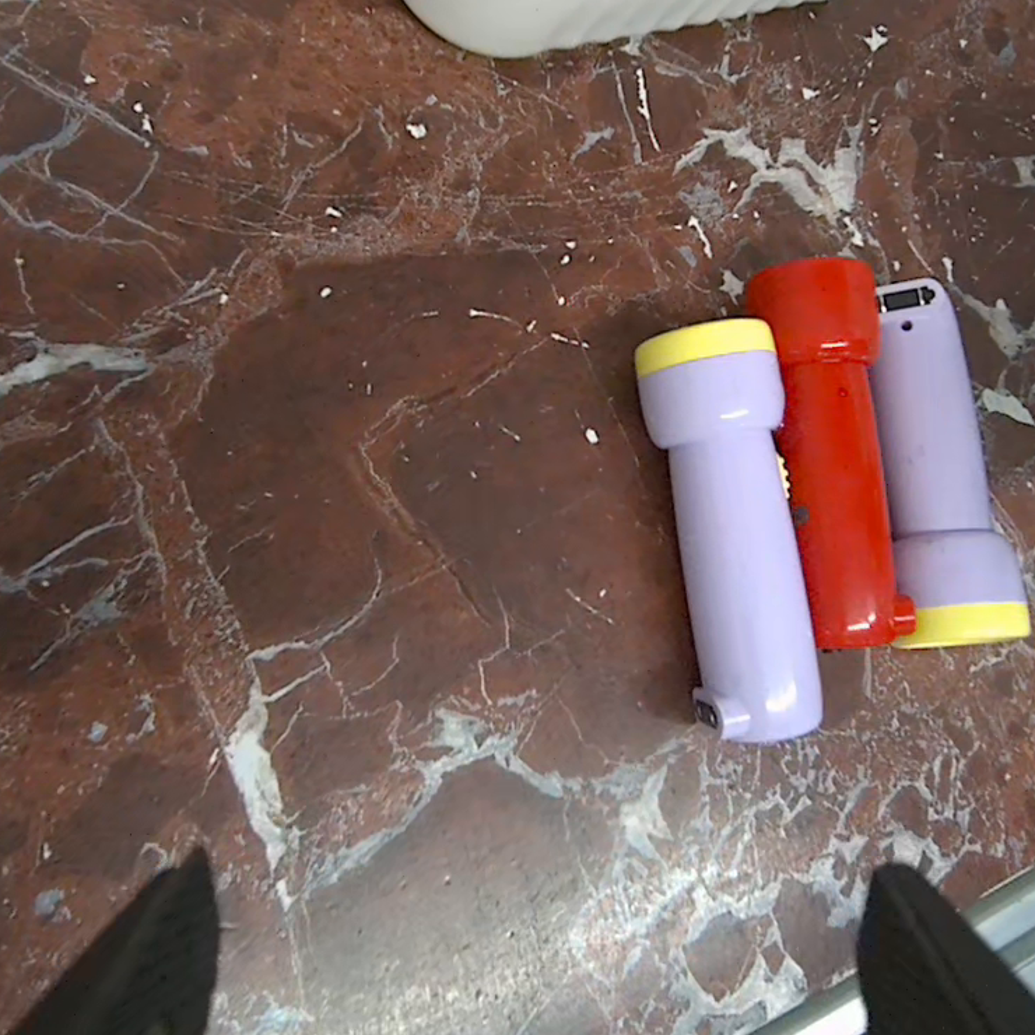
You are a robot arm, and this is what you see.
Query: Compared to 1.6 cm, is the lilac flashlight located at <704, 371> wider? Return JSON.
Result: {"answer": true}
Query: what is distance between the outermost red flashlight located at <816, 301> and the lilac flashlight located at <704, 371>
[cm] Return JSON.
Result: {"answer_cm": 5.2}
